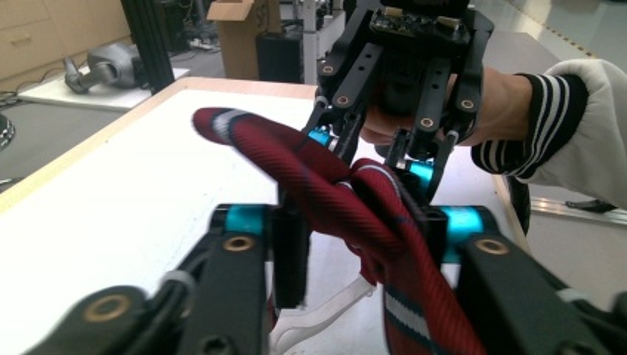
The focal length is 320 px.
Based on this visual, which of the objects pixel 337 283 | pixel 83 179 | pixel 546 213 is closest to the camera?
pixel 337 283

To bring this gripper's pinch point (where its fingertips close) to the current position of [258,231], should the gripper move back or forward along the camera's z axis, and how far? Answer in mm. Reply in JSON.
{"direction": "back", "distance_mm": 34}

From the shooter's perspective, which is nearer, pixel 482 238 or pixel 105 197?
pixel 482 238

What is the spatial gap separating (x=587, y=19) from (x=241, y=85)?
280.0 centimetres

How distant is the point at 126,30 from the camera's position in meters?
3.021

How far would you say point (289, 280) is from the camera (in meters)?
0.088

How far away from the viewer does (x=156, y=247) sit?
29.4cm

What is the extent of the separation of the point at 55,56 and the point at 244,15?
1.625m

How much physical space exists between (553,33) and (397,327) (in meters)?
3.438

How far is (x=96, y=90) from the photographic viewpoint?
2138mm

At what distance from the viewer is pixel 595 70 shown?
0.220m

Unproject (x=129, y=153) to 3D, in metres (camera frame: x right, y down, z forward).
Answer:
(-0.243, -0.032, 0.421)

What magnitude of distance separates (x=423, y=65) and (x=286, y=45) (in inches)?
79.32

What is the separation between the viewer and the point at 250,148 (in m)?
0.084

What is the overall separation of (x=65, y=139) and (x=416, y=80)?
206.2 cm

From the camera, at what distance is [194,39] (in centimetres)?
311.4

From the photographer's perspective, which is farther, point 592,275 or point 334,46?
point 592,275

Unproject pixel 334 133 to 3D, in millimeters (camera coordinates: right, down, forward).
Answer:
(10, -21, 154)

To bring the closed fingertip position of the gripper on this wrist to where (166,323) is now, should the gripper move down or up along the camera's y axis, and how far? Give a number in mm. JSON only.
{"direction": "down", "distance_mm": 18}

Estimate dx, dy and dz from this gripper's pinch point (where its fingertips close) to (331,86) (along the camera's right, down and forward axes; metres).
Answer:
(-0.001, -0.052, 0.043)

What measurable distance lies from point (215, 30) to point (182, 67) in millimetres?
826

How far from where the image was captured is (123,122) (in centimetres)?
53.2

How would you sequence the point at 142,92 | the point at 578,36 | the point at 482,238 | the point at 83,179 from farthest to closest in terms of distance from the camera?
the point at 578,36 > the point at 142,92 > the point at 83,179 > the point at 482,238

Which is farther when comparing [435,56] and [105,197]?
[105,197]

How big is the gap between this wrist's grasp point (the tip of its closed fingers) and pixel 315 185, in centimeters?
3.3

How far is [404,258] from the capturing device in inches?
2.99

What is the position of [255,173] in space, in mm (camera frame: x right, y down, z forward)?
(-70, -4, 385)
